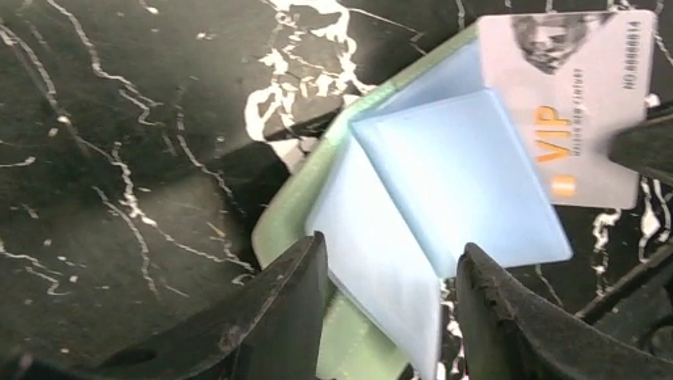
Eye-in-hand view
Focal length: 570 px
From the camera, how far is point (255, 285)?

Roughly 11.1 centimetres.

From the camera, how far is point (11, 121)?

Roughly 19.5 centimetres.

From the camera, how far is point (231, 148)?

Roughly 22.5 centimetres.

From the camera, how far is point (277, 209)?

Roughly 22.1 centimetres.

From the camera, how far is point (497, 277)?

Roughly 10.9 centimetres.

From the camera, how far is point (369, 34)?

Roughly 23.1 centimetres.

